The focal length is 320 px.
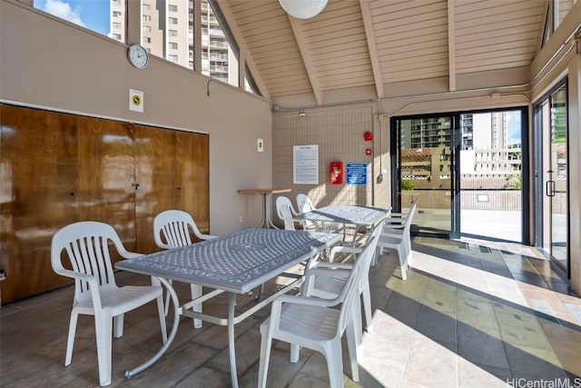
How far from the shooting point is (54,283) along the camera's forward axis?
140 inches

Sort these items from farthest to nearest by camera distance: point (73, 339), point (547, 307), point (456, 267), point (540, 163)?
1. point (540, 163)
2. point (456, 267)
3. point (547, 307)
4. point (73, 339)

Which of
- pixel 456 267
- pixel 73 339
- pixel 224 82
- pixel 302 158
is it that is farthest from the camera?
pixel 302 158

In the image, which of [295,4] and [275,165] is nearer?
[295,4]

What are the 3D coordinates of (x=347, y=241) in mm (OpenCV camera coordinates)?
(995, 827, 5602)

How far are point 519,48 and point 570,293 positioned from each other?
13.3 ft

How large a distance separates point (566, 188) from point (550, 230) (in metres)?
1.16

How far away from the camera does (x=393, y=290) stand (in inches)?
137

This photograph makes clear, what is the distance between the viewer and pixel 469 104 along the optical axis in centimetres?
589

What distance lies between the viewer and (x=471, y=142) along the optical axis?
6465 millimetres

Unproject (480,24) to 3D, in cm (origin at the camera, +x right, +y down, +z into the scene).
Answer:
(305, -272, 512)

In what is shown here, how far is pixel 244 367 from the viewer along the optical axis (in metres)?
2.08

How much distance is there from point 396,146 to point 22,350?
629cm

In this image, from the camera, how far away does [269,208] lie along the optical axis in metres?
6.82

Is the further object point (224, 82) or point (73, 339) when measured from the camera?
point (224, 82)

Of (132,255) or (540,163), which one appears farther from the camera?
(540,163)

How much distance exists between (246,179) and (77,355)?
4722 millimetres

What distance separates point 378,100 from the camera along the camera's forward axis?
6602 mm

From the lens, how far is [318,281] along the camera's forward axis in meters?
2.42

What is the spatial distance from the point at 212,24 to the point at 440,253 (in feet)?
18.4

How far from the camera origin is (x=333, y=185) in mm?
7105

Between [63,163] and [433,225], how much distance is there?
20.3ft

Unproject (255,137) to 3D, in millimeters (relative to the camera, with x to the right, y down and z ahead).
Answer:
(-768, -1236, 7020)
